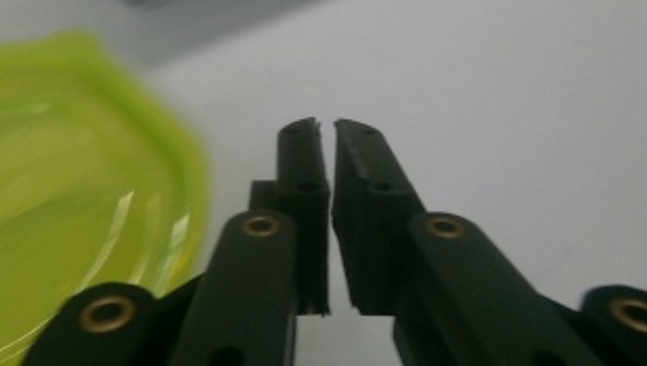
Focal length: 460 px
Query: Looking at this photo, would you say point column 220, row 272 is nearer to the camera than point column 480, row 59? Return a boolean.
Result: True
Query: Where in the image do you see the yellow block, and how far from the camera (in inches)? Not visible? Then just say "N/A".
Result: N/A
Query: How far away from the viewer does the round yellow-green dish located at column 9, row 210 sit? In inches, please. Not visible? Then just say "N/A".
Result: 6.1
